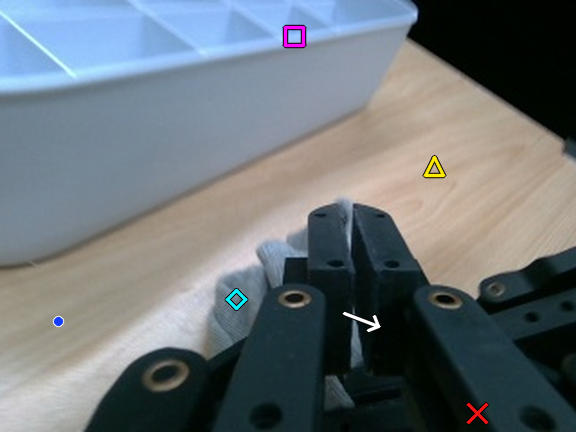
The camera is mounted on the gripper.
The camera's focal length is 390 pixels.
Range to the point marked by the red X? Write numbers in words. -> Forty-five millimetres.
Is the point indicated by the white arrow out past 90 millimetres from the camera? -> No.
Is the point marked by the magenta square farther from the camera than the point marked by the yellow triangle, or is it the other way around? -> The point marked by the yellow triangle.
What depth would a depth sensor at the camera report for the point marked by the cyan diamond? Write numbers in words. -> One hundred fifty-seven millimetres.
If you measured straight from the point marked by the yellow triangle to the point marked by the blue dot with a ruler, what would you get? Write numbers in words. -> Two hundred fifty-three millimetres.
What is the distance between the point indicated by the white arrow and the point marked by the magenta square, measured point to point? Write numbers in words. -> One hundred forty-six millimetres.
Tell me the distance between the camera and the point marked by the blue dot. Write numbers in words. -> One hundred thirty-eight millimetres.
